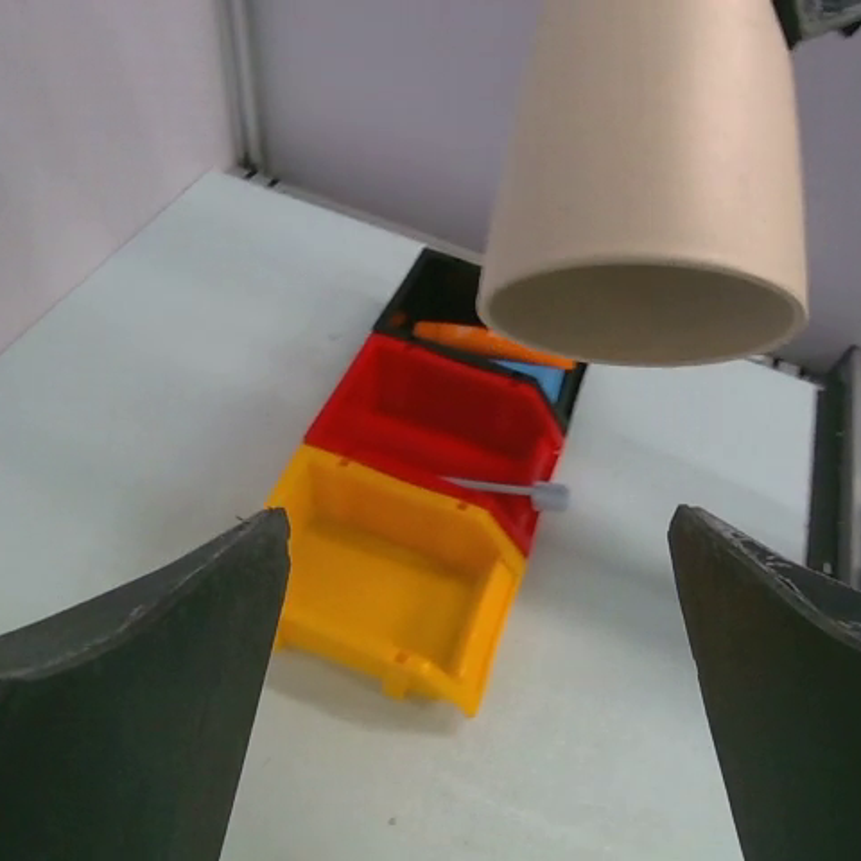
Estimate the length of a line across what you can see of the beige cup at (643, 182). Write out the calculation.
Actual span ~ 6.7 cm
Edge pixels: (501, 182), (800, 182)
Apparent span = 800 - 501 = 299 px
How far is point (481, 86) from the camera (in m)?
0.694
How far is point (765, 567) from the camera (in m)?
0.114
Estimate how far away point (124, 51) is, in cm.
60.2
